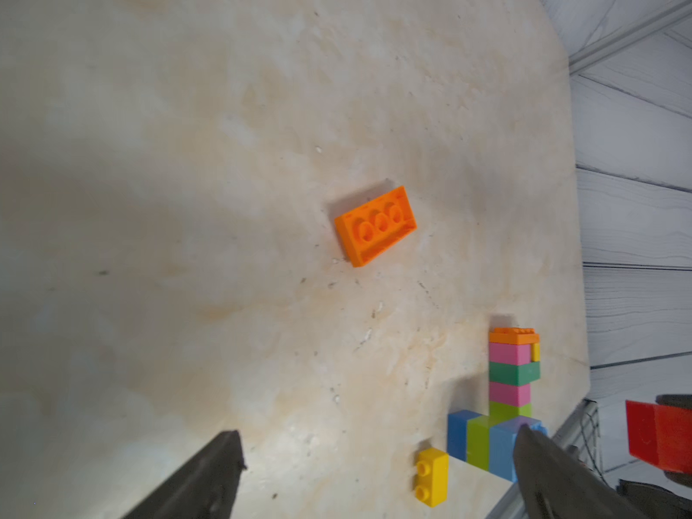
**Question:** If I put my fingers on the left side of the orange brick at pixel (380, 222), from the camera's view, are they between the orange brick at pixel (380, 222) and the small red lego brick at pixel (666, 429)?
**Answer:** no

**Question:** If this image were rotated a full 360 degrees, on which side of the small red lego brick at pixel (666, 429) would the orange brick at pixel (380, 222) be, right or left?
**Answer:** left

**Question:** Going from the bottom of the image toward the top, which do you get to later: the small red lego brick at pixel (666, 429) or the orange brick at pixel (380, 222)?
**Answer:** the orange brick

